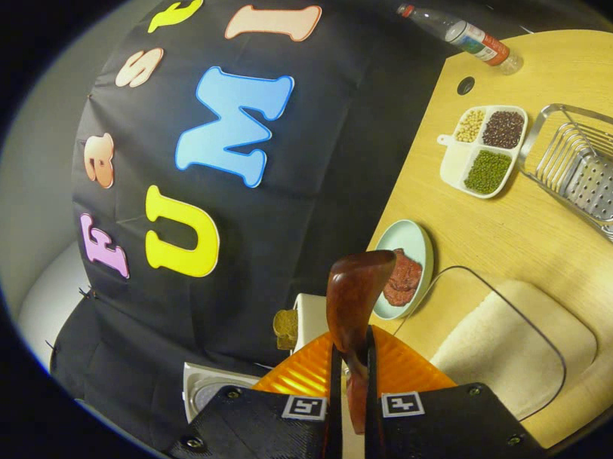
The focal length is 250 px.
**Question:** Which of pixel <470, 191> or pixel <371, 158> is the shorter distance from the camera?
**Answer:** pixel <470, 191>

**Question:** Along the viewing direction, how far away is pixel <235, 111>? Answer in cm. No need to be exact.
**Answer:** 55 centimetres

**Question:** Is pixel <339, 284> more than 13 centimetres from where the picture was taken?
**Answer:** no

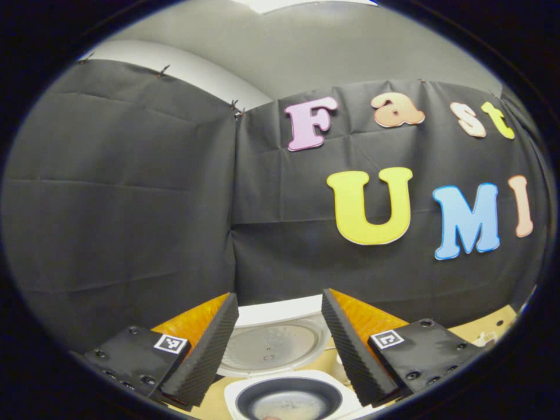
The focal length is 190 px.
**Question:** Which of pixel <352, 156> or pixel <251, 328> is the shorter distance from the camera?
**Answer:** pixel <251, 328>

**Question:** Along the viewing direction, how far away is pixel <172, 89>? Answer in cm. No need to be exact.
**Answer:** 69 centimetres

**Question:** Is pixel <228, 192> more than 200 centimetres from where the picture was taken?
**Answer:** no

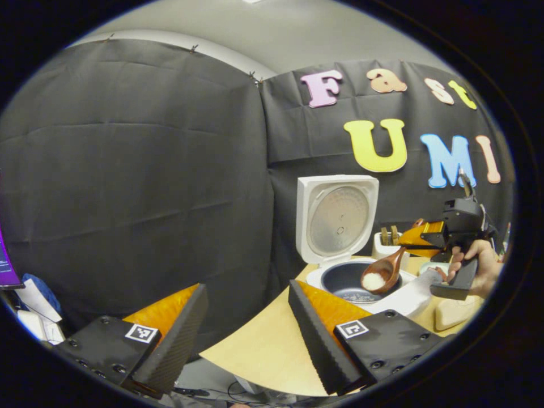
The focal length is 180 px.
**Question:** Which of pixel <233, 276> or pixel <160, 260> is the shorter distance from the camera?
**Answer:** pixel <160, 260>

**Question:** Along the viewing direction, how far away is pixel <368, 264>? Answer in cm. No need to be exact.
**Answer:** 44 centimetres

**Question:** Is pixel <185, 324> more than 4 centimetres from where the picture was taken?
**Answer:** yes

